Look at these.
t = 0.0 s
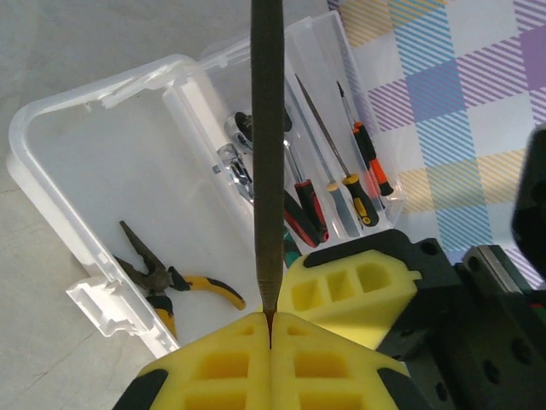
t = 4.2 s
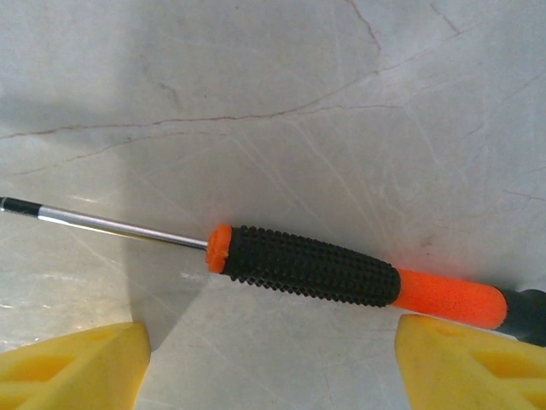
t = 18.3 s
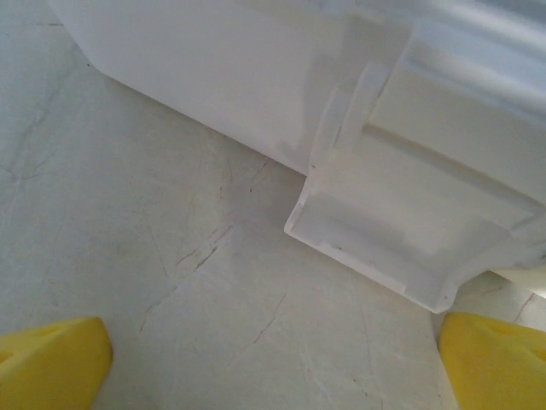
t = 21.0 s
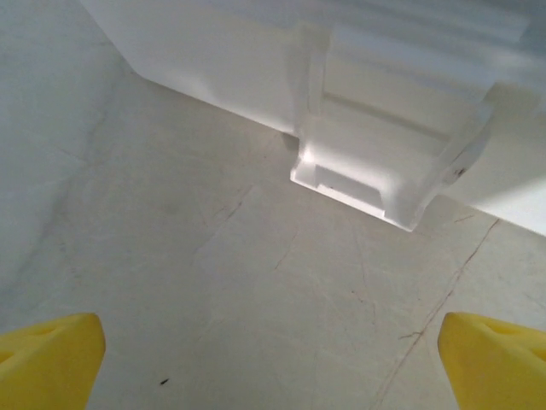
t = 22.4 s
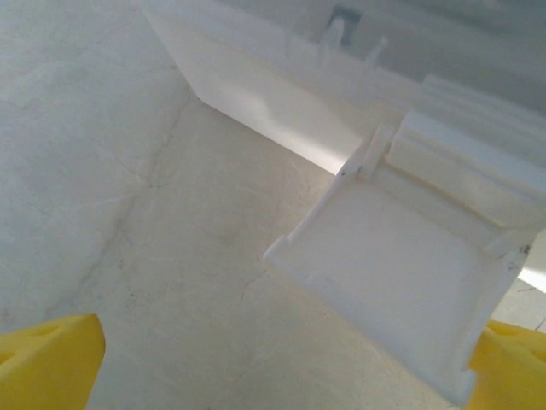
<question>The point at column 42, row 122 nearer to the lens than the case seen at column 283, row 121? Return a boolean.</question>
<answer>false</answer>
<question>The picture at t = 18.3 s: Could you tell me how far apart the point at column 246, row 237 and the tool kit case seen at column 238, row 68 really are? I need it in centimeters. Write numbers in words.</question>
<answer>five centimetres</answer>
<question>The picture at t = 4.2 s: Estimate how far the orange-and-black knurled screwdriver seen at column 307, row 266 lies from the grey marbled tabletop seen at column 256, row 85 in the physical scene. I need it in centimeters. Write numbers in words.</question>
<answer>four centimetres</answer>
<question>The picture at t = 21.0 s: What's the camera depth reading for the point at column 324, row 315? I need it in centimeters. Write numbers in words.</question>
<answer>twelve centimetres</answer>
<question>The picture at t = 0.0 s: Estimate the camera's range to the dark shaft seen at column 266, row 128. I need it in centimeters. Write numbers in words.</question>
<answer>six centimetres</answer>
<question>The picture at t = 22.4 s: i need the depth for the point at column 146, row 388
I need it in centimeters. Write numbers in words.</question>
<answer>thirteen centimetres</answer>
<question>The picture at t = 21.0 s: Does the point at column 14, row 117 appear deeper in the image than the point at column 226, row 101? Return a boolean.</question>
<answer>true</answer>
